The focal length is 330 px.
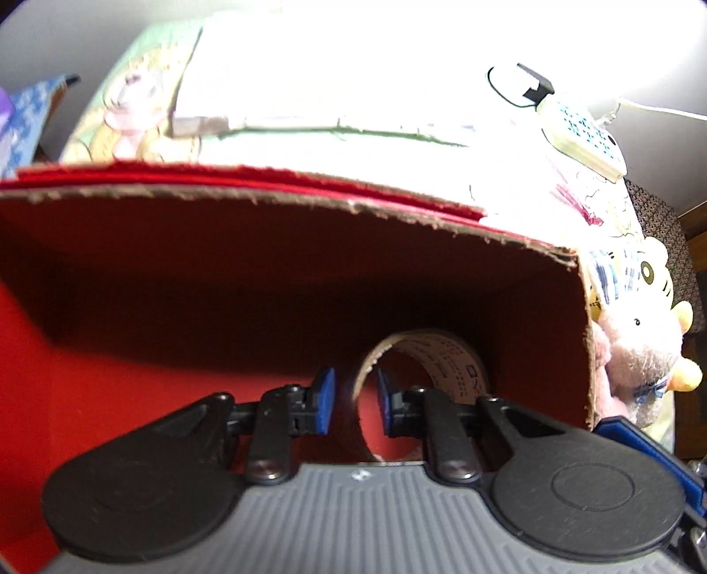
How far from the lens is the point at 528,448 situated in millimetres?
62

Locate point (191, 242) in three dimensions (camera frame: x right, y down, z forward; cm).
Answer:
(-7.2, -2.1, 12.5)

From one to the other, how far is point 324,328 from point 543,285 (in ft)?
0.43

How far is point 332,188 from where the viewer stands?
0.10 metres

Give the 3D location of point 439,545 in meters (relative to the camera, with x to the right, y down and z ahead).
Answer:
(0.012, 0.041, 0.041)

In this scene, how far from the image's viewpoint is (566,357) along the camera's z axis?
132mm

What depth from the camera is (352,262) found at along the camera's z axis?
14.5 cm

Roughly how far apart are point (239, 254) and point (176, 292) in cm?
7.8

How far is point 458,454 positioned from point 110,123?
0.35 metres

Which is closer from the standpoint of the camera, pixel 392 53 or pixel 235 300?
pixel 235 300

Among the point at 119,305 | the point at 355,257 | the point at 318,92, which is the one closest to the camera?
the point at 355,257

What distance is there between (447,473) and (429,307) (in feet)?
0.54

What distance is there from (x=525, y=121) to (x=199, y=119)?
38.5 cm

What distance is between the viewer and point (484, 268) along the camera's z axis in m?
0.14

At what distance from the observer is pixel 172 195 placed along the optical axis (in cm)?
8.7

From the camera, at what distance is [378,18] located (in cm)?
32.4

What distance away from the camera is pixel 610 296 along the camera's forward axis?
20.3 cm

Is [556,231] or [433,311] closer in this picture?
[433,311]

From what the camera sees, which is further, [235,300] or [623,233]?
[623,233]

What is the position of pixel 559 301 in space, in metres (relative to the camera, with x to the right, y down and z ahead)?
(0.094, 0.004, 0.139)

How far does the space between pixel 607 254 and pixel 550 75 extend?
399 mm

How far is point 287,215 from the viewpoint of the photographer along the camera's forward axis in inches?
4.10

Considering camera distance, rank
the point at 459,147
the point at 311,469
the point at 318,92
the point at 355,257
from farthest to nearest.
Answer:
the point at 459,147 > the point at 318,92 > the point at 355,257 > the point at 311,469
